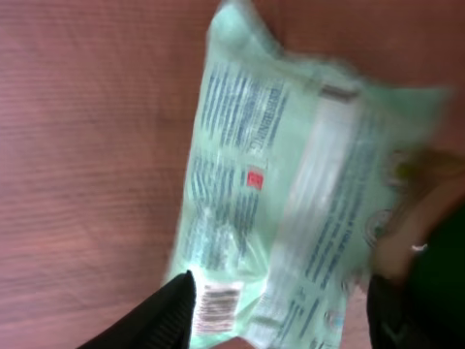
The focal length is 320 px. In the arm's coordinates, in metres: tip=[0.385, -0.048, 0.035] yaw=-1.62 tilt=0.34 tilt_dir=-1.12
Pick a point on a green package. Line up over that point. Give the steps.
Green package: at (304, 130)
Spot straight below the gripper: (254, 236)
Error right in the image ≈ 0.020 m
Error up in the image ≈ 0.043 m
Image right, in the arm's axes = (cos(yaw), sin(yaw)) = (cos(-1.62), sin(-1.62)) = (-0.049, -0.999)
Image up, in the arm's axes = (-sin(yaw), cos(yaw)) = (0.999, -0.049)
Move = error right × image right + error up × image up = 0.020 × (-0.049, -0.999) + 0.043 × (0.999, -0.049) = (0.042, -0.022) m
Target = tip + move = (0.385, -0.048) + (0.042, -0.022) = (0.427, -0.070) m
Distance to move = √(0.042² + (-0.022)²) = 0.047 m
Lined up to begin with (within 0.02 m)? 0.047 ≥ 0.02, so no
